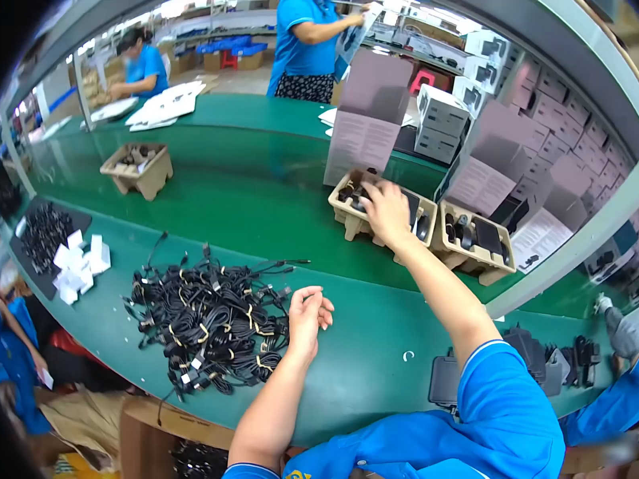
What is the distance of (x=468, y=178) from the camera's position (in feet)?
1.702

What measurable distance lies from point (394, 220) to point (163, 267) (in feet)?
1.570

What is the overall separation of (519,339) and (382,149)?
583 millimetres

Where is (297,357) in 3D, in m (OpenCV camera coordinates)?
(-0.037, 0.174, 0.334)

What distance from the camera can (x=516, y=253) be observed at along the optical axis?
57.8 cm

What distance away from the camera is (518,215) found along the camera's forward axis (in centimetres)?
54.1

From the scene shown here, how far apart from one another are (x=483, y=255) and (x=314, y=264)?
0.380 meters

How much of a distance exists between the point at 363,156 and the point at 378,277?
0.998ft

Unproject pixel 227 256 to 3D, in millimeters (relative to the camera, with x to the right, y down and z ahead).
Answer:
(-193, 34, 486)

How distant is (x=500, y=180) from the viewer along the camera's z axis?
18.81 inches

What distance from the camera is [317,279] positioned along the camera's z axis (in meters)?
0.489

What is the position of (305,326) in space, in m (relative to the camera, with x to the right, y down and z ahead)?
(-0.022, 0.131, 0.355)

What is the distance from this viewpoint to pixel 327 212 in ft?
2.007

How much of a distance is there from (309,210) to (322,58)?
2.708ft

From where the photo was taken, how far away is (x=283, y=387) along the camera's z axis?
0.310 metres

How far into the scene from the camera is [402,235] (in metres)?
0.401

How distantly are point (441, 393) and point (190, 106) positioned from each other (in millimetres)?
1355

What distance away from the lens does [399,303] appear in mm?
460
